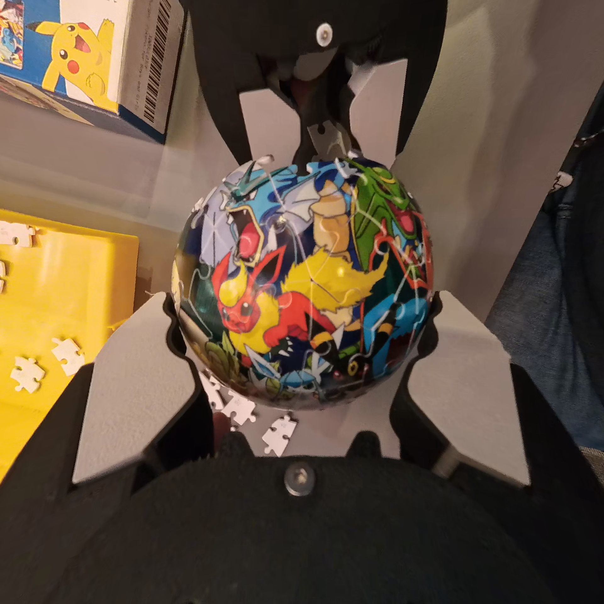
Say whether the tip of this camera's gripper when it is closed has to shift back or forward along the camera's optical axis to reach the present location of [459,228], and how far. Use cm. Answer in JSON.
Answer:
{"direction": "forward", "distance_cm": 4.9}

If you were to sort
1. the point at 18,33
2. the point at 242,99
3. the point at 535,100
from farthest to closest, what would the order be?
1. the point at 535,100
2. the point at 18,33
3. the point at 242,99

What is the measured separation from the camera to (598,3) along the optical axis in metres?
0.158

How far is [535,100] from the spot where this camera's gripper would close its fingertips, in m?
0.203

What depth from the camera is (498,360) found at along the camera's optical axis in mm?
79

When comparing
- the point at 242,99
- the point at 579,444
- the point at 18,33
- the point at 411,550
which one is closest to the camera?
the point at 411,550

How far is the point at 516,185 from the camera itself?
0.182 metres

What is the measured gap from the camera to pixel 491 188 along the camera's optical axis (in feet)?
0.604

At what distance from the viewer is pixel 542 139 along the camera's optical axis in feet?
0.575

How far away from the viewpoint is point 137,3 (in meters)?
0.137

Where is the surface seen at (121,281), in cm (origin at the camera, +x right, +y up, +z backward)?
(-12.5, 1.4, -17.6)

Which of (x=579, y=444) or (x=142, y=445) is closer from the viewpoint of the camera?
(x=142, y=445)

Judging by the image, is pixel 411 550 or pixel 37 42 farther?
pixel 37 42

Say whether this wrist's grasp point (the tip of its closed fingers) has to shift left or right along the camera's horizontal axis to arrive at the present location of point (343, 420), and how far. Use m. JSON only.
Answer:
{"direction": "right", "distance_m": 0.038}

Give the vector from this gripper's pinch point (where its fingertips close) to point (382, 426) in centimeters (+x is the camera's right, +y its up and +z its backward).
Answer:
(7.3, -12.3, -8.7)

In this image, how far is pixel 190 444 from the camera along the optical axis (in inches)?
2.72

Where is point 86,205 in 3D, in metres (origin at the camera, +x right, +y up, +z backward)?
(-0.174, 0.078, -0.205)

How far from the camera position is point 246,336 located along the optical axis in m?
0.083

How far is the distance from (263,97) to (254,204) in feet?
0.196

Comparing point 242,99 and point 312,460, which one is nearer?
point 312,460

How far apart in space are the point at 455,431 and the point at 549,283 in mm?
244

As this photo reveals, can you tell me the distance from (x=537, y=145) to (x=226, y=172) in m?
0.222

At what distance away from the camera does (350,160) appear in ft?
0.288

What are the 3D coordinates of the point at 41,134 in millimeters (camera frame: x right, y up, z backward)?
(-200, 128, -195)

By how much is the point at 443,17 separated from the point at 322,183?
86 millimetres

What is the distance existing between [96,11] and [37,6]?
0.032 m
